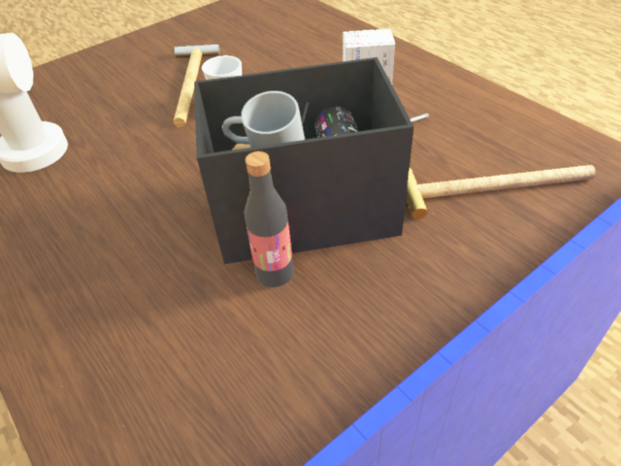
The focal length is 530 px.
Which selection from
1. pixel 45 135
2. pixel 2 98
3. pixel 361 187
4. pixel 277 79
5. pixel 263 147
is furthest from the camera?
pixel 45 135

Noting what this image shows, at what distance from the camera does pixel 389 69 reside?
3.574 ft

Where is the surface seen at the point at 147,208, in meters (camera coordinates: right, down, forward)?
(-0.297, -0.045, 0.970)

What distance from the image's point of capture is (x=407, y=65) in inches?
50.05

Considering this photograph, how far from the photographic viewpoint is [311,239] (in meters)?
0.860

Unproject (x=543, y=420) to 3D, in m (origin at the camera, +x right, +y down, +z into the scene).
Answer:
(0.623, 0.501, 1.415)

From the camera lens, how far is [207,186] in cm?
74.6

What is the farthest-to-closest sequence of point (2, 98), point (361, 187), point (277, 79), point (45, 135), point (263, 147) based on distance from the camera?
point (45, 135) → point (2, 98) → point (277, 79) → point (361, 187) → point (263, 147)

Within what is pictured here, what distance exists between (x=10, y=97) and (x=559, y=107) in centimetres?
222.0

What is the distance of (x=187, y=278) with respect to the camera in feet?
2.793

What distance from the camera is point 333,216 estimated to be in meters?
0.830

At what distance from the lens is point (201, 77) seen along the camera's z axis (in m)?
1.282

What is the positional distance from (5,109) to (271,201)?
1.995 ft

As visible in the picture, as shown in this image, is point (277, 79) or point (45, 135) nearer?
point (277, 79)

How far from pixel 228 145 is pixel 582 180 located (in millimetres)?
640

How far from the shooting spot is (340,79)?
879 millimetres

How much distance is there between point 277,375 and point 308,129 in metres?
0.437

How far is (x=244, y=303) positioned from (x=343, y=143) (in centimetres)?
28.6

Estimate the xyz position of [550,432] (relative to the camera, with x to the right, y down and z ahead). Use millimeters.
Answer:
(631, 524, 1393)

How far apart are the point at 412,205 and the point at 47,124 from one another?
777mm

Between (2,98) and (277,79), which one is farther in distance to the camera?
(2,98)

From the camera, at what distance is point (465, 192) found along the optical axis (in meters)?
0.943
